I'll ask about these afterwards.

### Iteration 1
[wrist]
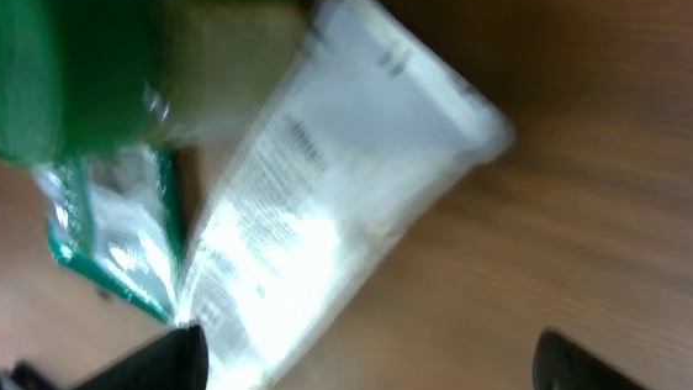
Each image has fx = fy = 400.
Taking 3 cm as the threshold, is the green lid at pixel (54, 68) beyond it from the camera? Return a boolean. True

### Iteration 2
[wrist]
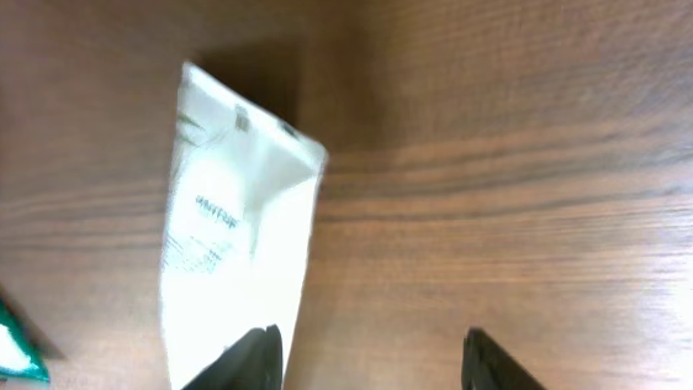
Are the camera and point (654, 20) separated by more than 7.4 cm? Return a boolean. True
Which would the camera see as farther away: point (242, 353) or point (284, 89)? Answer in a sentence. Point (284, 89) is further.
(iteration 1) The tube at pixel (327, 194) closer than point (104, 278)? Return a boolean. True

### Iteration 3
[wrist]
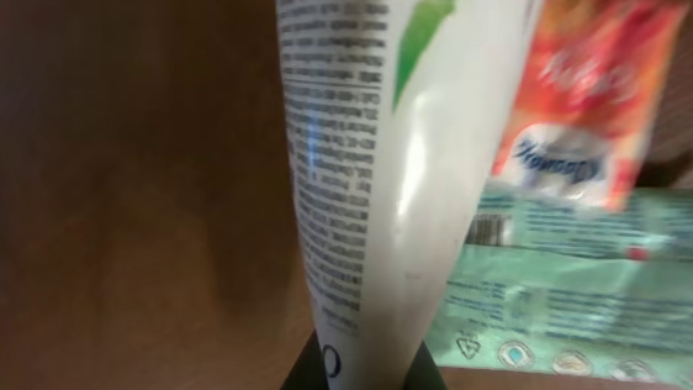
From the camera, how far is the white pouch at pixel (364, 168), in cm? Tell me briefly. Roughly 5.3 cm from the viewpoint.
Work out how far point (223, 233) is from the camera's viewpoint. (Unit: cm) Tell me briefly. Estimated at 20.7 cm.
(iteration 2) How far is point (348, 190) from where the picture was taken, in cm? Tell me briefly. Roughly 15.5 cm.

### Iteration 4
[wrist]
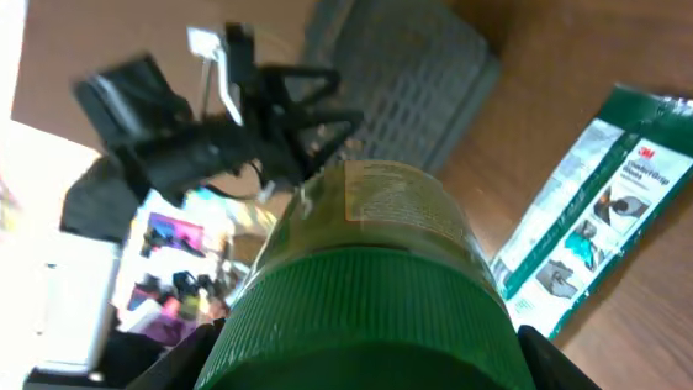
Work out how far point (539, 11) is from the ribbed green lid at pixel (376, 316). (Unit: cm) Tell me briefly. ~69.9 cm
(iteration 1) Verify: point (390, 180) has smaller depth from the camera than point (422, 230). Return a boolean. True
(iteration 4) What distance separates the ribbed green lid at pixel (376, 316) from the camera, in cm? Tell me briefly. About 6.9 cm from the camera.
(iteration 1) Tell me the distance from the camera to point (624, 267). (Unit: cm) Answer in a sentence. I'd say 11.2 cm.
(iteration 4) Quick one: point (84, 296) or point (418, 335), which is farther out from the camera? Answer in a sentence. It would be point (84, 296).
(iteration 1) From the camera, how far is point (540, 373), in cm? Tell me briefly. Roughly 9.0 cm.
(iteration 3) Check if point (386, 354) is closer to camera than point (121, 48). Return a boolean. True
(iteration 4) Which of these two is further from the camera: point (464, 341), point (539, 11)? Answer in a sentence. That's point (539, 11).
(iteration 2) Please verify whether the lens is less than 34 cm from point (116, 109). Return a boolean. True
